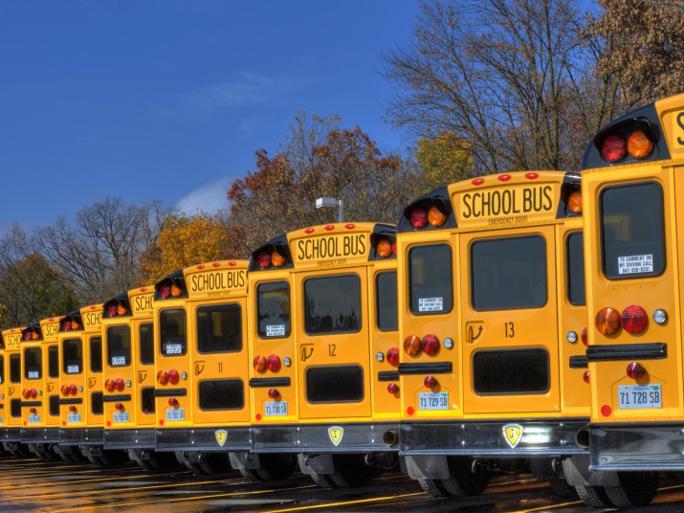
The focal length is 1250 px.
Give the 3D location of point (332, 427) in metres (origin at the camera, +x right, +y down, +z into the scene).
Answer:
(-0.11, 1.93, 14.15)

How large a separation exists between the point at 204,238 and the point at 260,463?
38768 millimetres

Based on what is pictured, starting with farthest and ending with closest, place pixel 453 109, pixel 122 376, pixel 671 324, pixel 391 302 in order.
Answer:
1. pixel 453 109
2. pixel 122 376
3. pixel 391 302
4. pixel 671 324

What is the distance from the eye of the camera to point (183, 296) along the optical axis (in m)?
17.3

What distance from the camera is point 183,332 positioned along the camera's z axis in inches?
681

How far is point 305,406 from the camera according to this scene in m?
14.5

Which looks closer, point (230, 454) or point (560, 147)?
point (230, 454)

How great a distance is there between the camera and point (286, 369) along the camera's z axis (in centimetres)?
1477

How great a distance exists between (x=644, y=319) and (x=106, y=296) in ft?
191

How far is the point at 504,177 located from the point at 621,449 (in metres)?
3.57

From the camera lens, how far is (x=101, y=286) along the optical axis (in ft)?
222

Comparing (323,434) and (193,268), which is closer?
(323,434)

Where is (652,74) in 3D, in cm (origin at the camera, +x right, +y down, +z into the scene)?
(568, -334, 2269)

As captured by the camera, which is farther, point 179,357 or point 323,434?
point 179,357

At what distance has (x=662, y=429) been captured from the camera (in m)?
8.40

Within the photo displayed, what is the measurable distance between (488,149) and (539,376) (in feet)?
58.2

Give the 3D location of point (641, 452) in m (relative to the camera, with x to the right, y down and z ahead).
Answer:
(2.06, 1.35, 8.50)

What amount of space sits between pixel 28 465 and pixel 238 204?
23.9 m

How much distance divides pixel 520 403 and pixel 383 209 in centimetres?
2504

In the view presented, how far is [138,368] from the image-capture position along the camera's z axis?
19191 mm

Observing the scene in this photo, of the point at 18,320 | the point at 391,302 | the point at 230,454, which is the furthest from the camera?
the point at 18,320

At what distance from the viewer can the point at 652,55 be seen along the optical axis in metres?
22.6

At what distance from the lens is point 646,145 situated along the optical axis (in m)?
8.69
